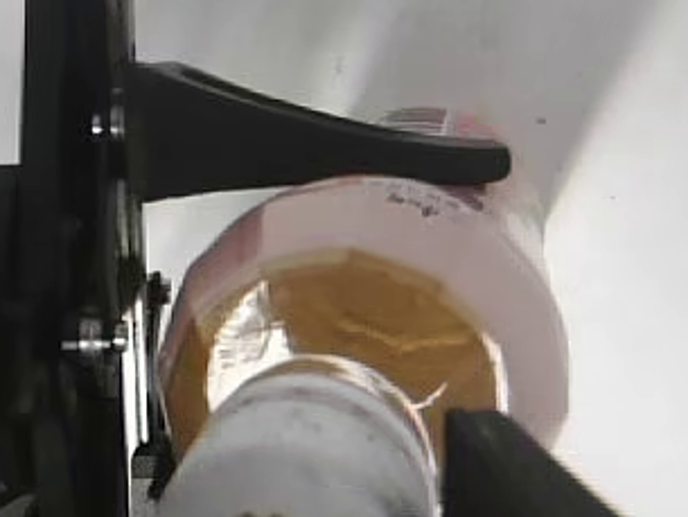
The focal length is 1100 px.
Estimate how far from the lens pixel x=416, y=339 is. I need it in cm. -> 15.1 centimetres
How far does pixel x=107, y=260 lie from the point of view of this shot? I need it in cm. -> 20.3 centimetres
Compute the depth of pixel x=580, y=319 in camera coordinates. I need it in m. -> 0.335 metres
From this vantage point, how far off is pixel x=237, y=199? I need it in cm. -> 34.2 centimetres
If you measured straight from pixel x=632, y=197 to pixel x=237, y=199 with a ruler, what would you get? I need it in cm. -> 11.5 centimetres
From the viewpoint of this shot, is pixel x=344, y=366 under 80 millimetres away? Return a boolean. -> False
